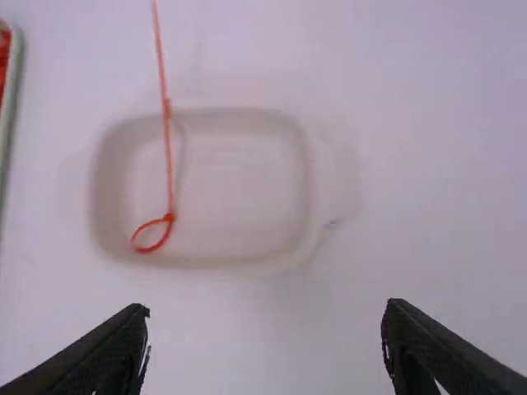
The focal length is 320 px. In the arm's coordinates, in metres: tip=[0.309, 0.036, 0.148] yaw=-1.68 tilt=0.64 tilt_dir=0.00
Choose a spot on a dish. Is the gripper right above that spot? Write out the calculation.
Dish: pixel (329, 188)
Going straight down, the gripper lands at: (284, 281)
Offset right in the image ≈ 0.037 m
Offset up in the image ≈ 0.072 m
Image right, in the arm's axes = (cos(yaw), sin(yaw)) = (cos(-1.68), sin(-1.68)) = (-0.109, -0.994)
Image up, in the arm's axes = (-sin(yaw), cos(yaw)) = (0.994, -0.109)
Move = offset right × image right + offset up × image up = 0.037 × (-0.109, -0.994) + 0.072 × (0.994, -0.109) = (0.068, -0.045) m
Target = tip + move = (0.309, 0.036) + (0.068, -0.045) = (0.377, -0.009) m
Length of the move = √(0.068² + (-0.045)²) = 0.082 m
Lined up (within 0.02 m)? 0.082 ≥ 0.02, so no
